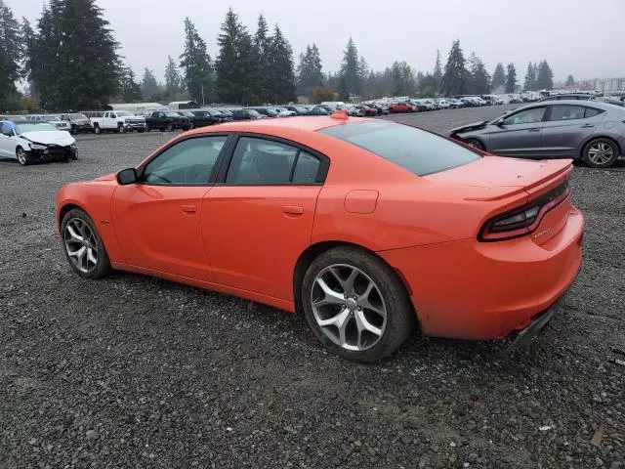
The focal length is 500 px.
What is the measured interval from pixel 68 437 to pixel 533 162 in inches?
133

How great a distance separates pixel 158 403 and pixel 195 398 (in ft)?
0.68

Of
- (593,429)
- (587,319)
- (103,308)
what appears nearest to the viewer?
(593,429)

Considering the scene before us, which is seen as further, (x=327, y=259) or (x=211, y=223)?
(x=211, y=223)

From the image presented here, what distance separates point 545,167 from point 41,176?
14016 millimetres

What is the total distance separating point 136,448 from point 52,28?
243ft

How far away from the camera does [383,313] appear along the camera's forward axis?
9.81 feet

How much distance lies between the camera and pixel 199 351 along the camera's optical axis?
136 inches

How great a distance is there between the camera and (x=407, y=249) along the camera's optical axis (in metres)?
2.79

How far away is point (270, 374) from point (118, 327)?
4.69 ft

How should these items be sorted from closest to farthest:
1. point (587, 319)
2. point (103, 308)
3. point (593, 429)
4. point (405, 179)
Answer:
point (593, 429), point (405, 179), point (587, 319), point (103, 308)

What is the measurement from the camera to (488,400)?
2.74 metres

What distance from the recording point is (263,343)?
11.5 feet

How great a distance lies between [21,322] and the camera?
4020mm

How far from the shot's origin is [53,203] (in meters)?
9.38

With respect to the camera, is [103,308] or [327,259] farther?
[103,308]

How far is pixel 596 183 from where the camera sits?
880 centimetres

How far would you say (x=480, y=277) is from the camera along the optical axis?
2.62 m

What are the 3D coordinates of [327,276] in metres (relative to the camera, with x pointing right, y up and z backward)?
(0.10, -0.26, -3.19)

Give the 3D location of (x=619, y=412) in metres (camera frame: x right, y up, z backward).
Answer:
(1.57, -0.91, -2.57)

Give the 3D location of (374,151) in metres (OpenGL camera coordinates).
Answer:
(0.40, 0.53, -3.24)

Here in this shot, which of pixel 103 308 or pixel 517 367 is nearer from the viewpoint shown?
pixel 517 367

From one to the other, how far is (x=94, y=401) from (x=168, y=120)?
1420 inches
